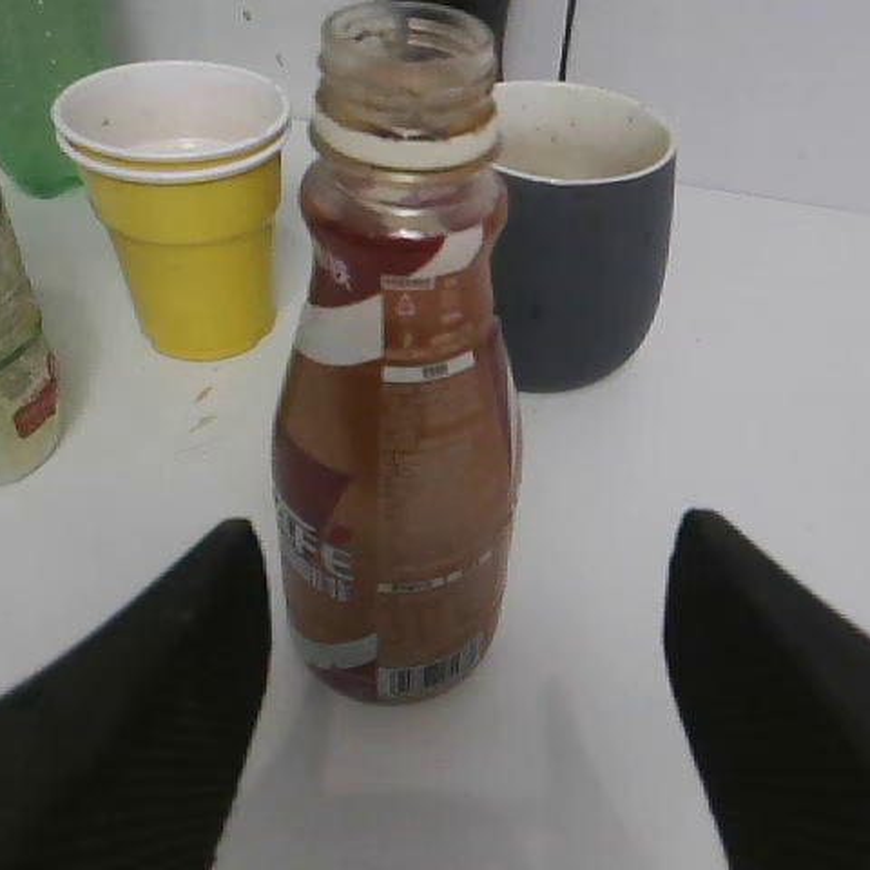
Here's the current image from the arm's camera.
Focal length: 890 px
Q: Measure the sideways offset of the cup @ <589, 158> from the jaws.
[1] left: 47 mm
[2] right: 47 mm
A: 2
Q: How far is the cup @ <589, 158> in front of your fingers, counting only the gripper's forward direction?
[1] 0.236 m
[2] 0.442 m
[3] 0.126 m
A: 1
